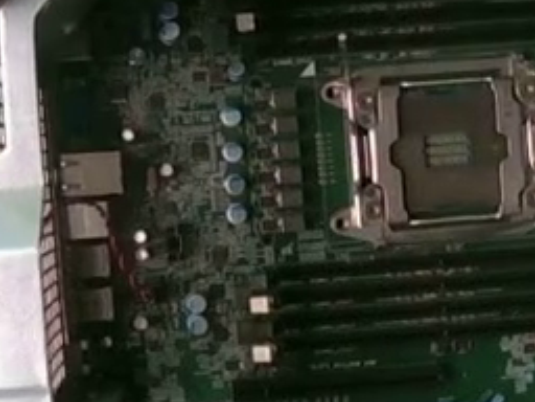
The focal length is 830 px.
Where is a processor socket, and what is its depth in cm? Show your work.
Pixel: (446, 147)
Opposite edges: (439, 61), (450, 238)
Size in the image = sqrt((450 - 439)^2 + (238 - 61)^2) = 177 px
True size ≈ 7.6 cm
Depth = focal length * true size / size in the image = 830 * 7.6 / 177 = 35.6 cm
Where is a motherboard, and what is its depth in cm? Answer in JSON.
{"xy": [419, 202], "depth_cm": 35.3}
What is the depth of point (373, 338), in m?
0.355
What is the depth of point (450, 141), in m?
0.353
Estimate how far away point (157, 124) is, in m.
0.355
